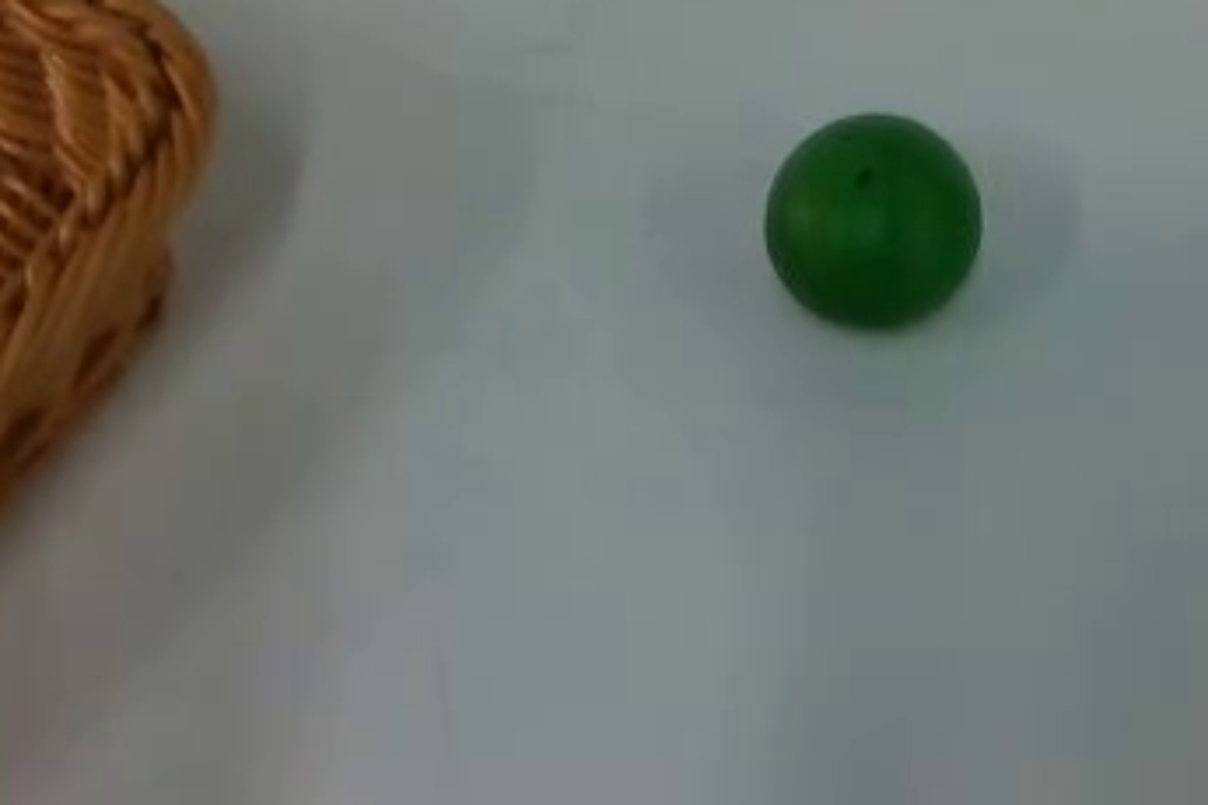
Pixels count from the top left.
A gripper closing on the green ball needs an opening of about forty-four millimetres.
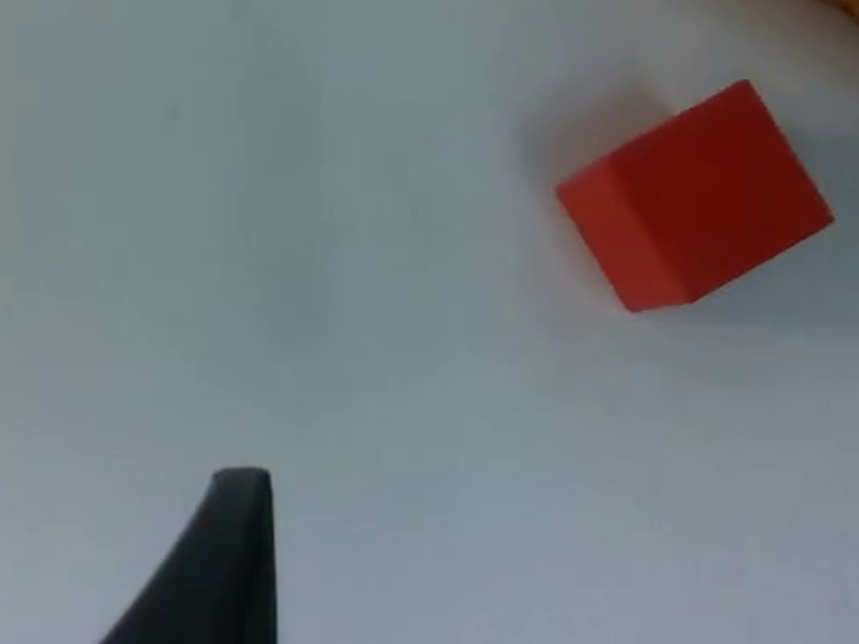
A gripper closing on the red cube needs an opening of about sixty-five millimetres.
